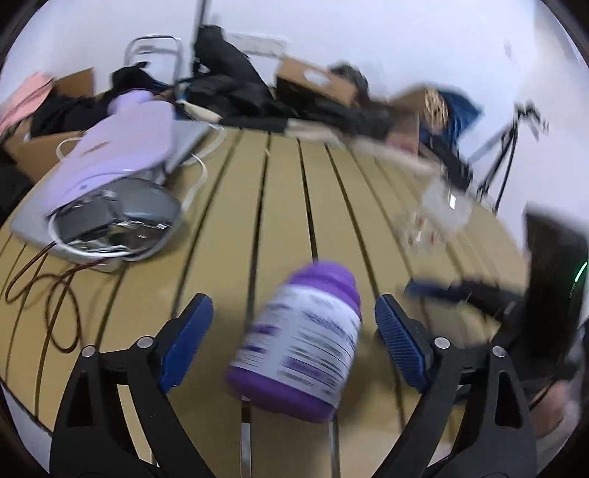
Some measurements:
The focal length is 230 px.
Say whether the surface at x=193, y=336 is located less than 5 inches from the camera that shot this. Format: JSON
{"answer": true}

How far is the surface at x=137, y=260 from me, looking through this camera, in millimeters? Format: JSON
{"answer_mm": 170}

